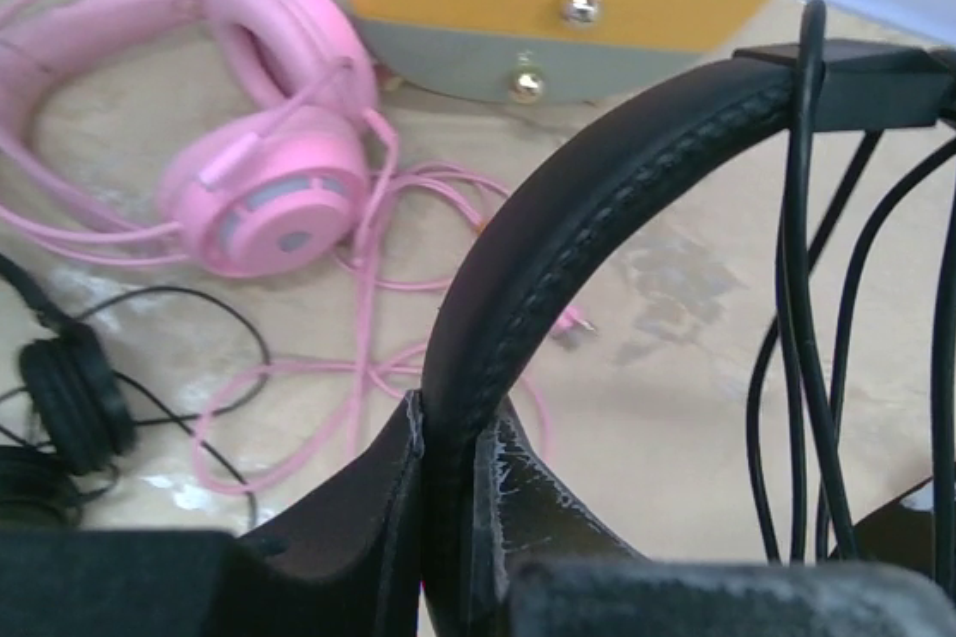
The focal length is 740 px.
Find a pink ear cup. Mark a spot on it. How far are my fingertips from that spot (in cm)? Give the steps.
Where the fingertips would meet: pixel (466, 410), depth ~ 14.8 cm
Pink ear cup: pixel (265, 225), depth ~ 35.3 cm
Forward = object depth - fingertip depth = 35.3 - 14.8 = 20.5 cm
Right of the fingertips ~ -10.7 cm
Down from the fingertips ~ -5.3 cm
Distance = sqrt(forward**2 + right**2 + down**2) = sqrt(20.5**2 + (-10.7)**2 + (-5.3)**2) = 23.7 cm
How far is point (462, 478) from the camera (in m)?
0.103
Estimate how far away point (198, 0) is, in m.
0.417
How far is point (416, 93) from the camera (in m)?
0.486
